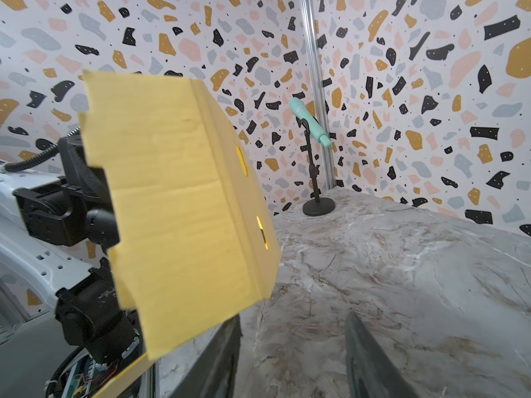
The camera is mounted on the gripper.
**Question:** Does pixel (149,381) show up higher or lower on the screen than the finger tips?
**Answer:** Lower

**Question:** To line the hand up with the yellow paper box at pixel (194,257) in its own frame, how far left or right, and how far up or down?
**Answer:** 3.6 cm left; 2.9 cm up

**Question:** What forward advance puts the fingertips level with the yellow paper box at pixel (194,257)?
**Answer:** Approximately 0.5 cm

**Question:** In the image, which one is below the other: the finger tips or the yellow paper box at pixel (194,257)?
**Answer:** The finger tips

